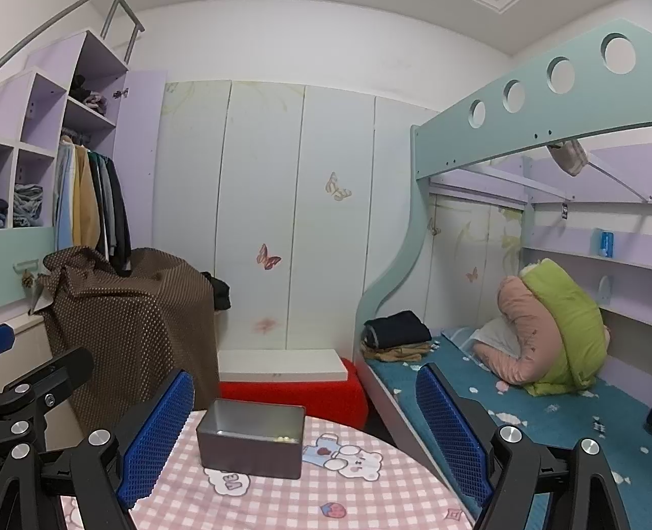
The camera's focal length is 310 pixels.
The camera's distance to the spot at pixel (307,331) comes out to 1.70 meters.
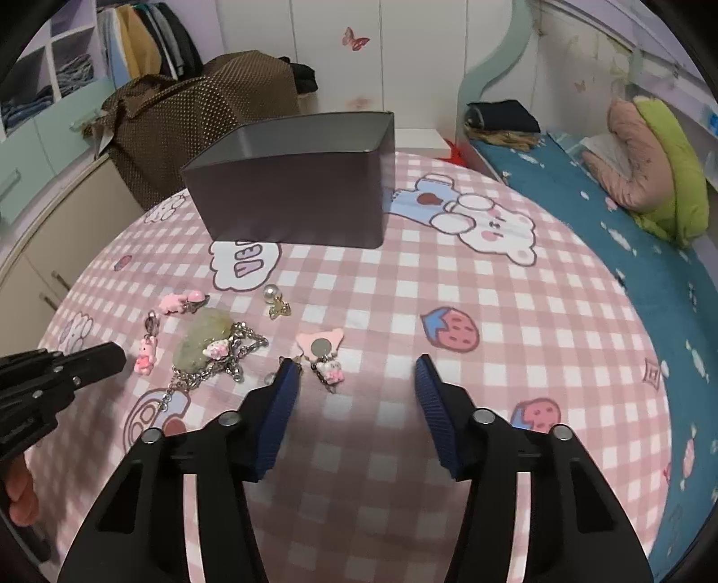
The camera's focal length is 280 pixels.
The camera's distance to the spot at pixel (132,249) comes out to 0.23 meters.
